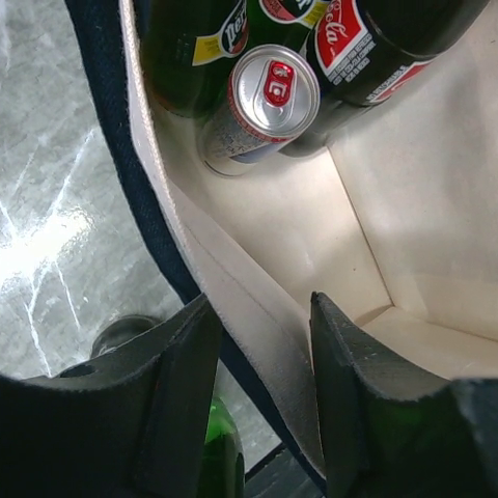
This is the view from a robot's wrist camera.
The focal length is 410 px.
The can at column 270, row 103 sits 8.8 inches from the camera.
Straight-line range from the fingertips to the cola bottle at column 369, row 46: 5.2 inches.
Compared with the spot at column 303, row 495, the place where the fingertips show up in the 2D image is higher.
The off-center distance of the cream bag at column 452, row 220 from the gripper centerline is 5.0 inches right.
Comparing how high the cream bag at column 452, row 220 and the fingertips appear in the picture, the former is higher.
